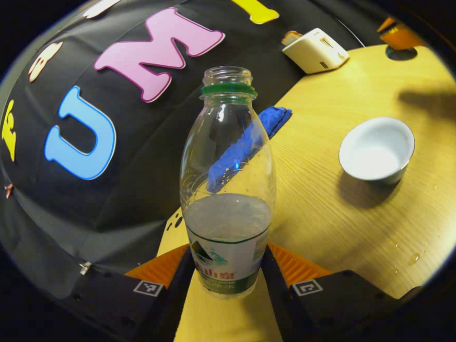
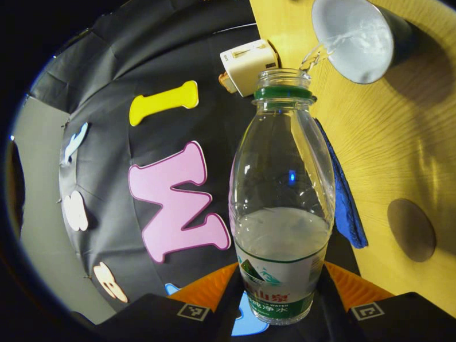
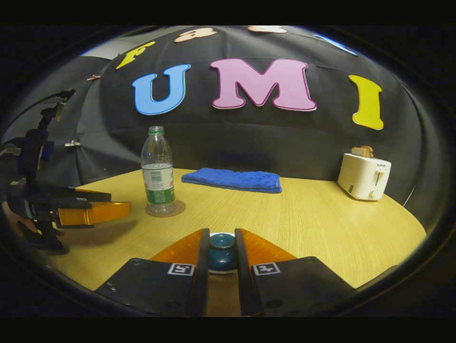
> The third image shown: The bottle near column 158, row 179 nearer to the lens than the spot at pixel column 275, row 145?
yes
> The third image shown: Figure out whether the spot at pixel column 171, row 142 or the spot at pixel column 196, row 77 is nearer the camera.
spot at pixel column 196, row 77
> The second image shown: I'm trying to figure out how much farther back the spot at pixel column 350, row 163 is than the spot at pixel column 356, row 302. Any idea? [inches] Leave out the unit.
6.3
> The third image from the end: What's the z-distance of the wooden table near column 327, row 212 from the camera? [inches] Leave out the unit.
7.0
